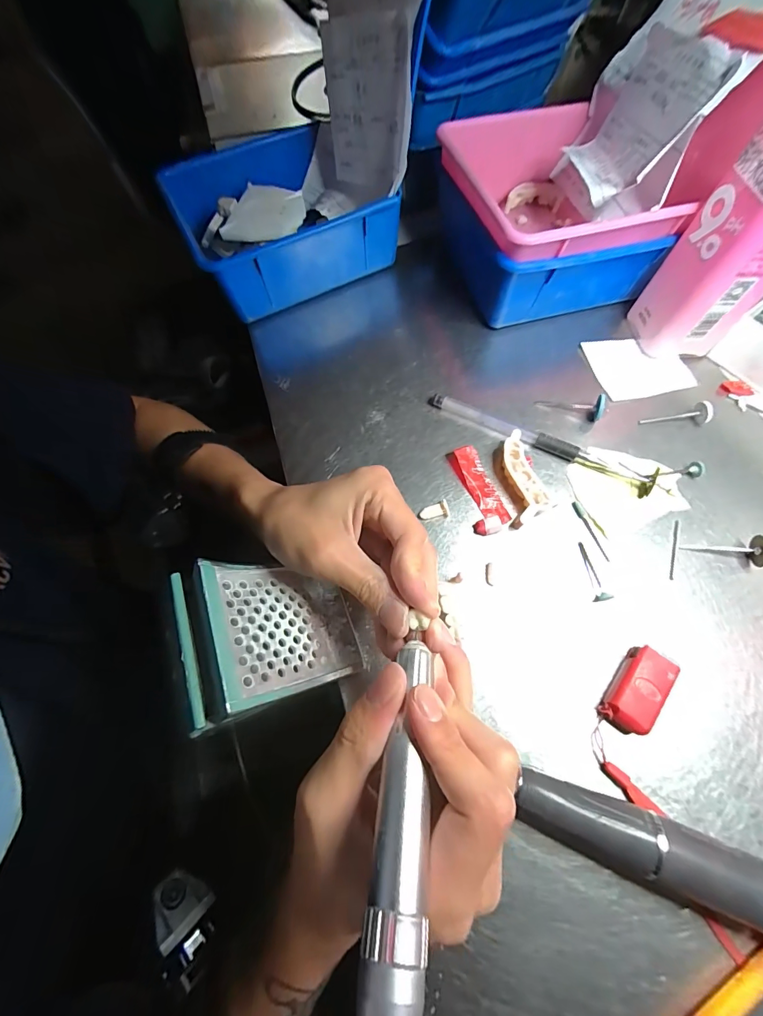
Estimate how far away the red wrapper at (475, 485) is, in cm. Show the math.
Edges: (463, 446), (496, 532)
True span across the view ≈ 6.5 cm
Span in pixels = √((496 − 463)² + (532 − 446)²) = 92 px
Focal length ≈ 400 px
Distance = focal length × true span ÷ span in pixels = 400 × 6.5 ÷ 92 = 28.3 cm
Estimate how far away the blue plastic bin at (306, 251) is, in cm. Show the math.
Edges: (207, 271), (400, 192)
True span across the view ≈ 18.9 cm
Span in pixels = √((400 − 207)² + (271 − 192)²) = 209 px
Distance = focal length × true span ÷ span in pixels = 400 × 18.9 ÷ 209 = 36.2 cm
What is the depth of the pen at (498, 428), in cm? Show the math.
Edges: (428, 399), (583, 457)
True span across the view ≈ 12.4 cm
Span in pixels = √((583 − 428)² + (457 − 399)²) = 165 px
Distance = focal length × true span ÷ span in pixels = 400 × 12.4 ÷ 165 = 30.1 cm
